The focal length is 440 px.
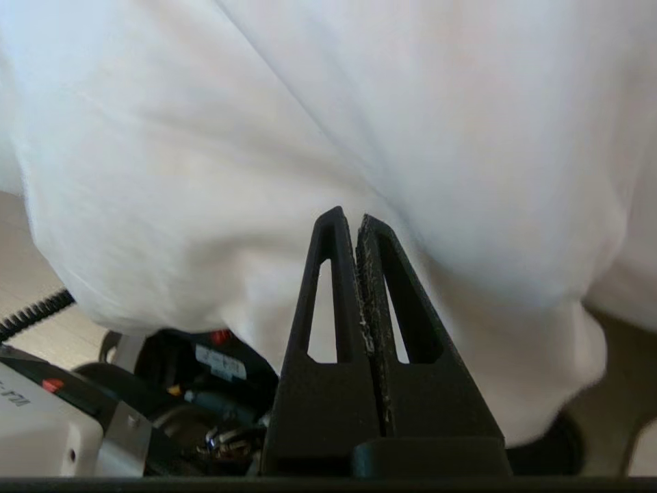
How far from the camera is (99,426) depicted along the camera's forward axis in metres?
0.364

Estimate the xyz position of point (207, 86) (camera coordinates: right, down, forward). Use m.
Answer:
(-0.042, -0.055, 0.154)

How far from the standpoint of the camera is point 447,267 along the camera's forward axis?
132 millimetres

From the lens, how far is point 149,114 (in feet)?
0.562

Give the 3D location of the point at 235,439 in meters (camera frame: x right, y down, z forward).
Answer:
(-0.081, 0.167, 0.379)

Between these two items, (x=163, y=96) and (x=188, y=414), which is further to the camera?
(x=188, y=414)

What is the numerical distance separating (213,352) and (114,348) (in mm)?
230

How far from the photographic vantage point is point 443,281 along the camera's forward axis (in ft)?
0.456

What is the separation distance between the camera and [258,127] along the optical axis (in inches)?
5.96

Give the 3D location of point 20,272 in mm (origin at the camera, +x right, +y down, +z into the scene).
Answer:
(-953, 80, 1347)

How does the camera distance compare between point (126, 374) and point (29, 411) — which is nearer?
point (29, 411)

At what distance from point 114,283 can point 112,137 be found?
92 millimetres

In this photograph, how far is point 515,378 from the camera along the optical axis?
0.524 ft

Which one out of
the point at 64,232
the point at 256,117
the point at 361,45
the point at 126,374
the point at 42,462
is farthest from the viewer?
the point at 126,374

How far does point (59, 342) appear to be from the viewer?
4.037 ft

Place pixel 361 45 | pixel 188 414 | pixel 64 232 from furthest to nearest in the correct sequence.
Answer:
pixel 188 414 > pixel 64 232 > pixel 361 45

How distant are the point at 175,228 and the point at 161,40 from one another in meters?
0.071

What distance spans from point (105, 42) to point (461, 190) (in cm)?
14.9

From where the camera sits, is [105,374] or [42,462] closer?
[42,462]

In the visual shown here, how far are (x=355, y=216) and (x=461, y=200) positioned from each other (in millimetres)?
42

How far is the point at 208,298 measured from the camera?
0.681ft

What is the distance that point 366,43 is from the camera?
11.4 cm

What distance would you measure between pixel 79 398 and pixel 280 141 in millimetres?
372
